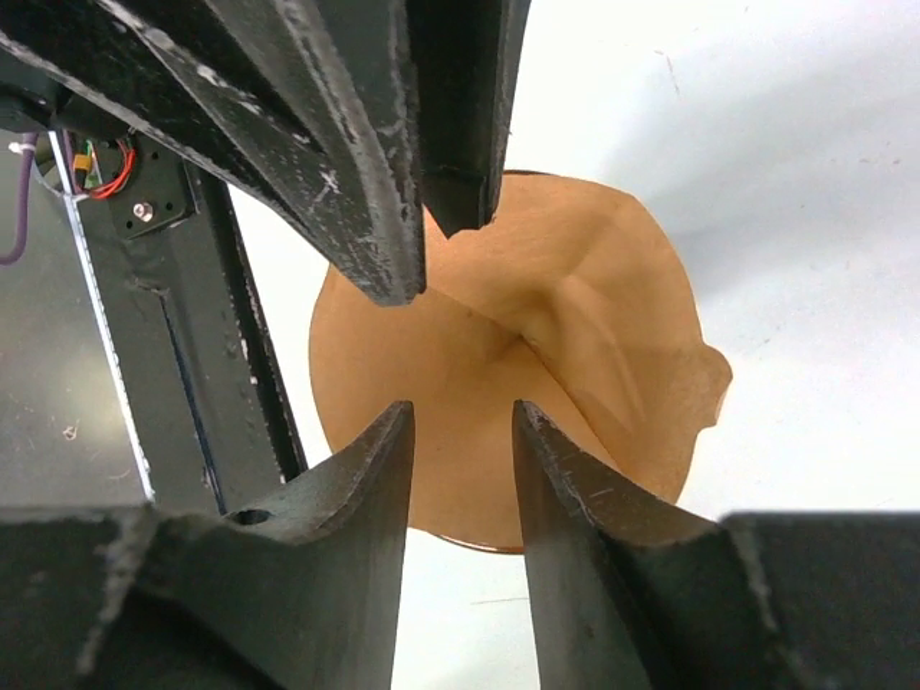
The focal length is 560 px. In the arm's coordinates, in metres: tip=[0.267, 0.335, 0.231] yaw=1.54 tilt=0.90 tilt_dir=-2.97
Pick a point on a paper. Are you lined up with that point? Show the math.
Paper: at (561, 308)
Going straight down, the gripper lands at: (501, 393)
Gap right in the image ≈ 0.022 m
Gap up in the image ≈ 0.030 m
Image right, in the arm's axes = (cos(yaw), sin(yaw)) = (cos(1.54), sin(1.54)) = (0.031, 1.000)
Image up, in the arm's axes = (-sin(yaw), cos(yaw)) = (-1.000, 0.031)
Move = gap right × image right + gap up × image up = 0.022 × (0.031, 1.000) + 0.030 × (-1.000, 0.031) = (-0.029, 0.023) m
Goal = tip + move = (0.267, 0.335) + (-0.029, 0.023) = (0.238, 0.358) m
Distance to move = √((-0.029)² + 0.023²) = 0.037 m
Lined up (within 0.02 m)? 0.037 ≥ 0.02, so no
